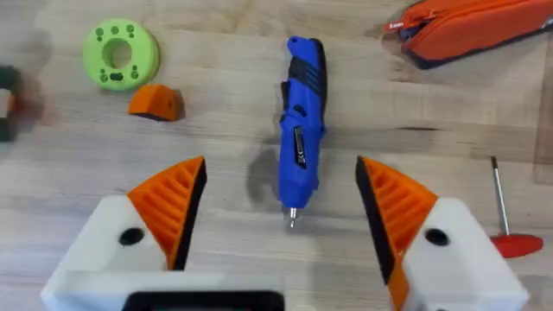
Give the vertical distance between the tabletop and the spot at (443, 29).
77mm

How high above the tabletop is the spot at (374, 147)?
0mm

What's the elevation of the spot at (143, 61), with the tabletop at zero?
21mm

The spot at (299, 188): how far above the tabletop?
42mm

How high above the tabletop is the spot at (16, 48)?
0mm

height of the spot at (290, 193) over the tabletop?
40mm

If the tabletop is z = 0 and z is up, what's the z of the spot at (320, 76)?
33mm

